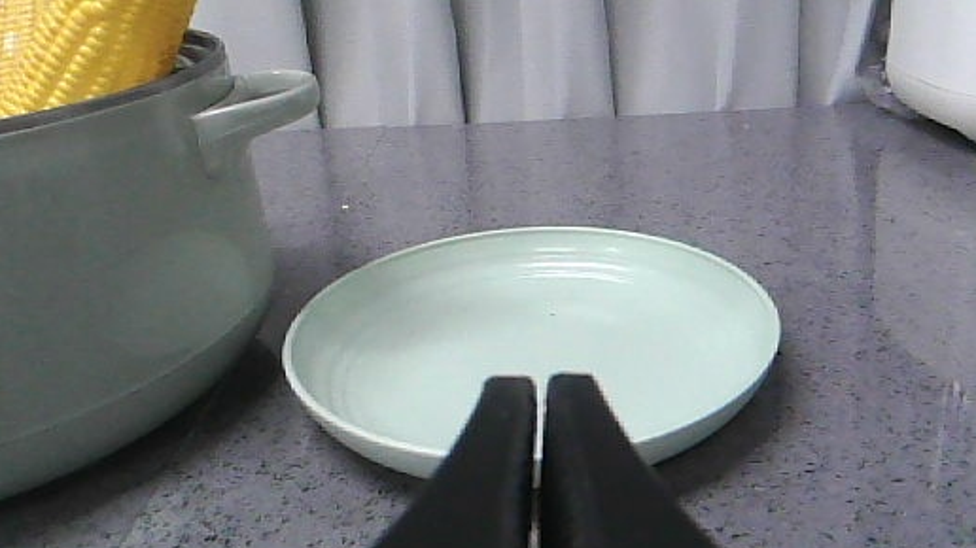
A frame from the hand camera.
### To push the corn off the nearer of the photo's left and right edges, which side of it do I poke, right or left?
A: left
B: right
B

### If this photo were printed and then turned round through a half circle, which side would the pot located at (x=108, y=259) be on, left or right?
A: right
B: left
A

